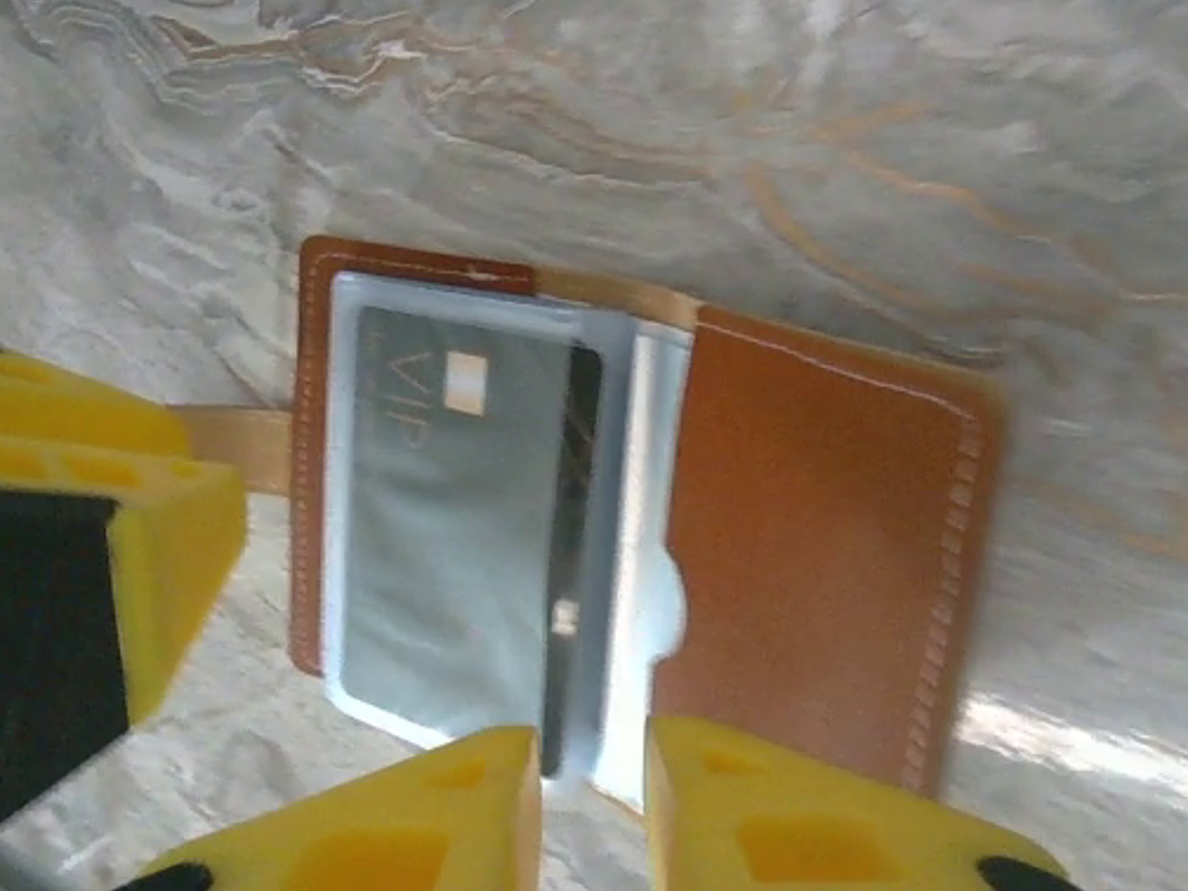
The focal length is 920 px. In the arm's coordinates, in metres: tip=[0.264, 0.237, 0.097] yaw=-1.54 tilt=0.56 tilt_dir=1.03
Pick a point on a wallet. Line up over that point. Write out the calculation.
Wallet: at (812, 472)
Going straight down, the gripper lands at: (774, 578)
Gap right in the picture ≈ 0.006 m
Gap up in the picture ≈ 0.019 m
Picture right, in the arm's axes = (cos(yaw), sin(yaw)) = (cos(-1.54), sin(-1.54)) = (0.031, -1.000)
Picture up, in the arm's axes = (-sin(yaw), cos(yaw)) = (1.000, 0.031)
Move = gap right × picture right + gap up × picture up = 0.006 × (0.031, -1.000) + 0.019 × (1.000, 0.031) = (0.019, -0.005) m
Goal = tip + move = (0.264, 0.237) + (0.019, -0.005) = (0.283, 0.232) m
Distance to move = √(0.019² + (-0.005)²) = 0.01965 m
Lined up to begin with (within 0.02 m)? 0.01965 < 0.02, so yes
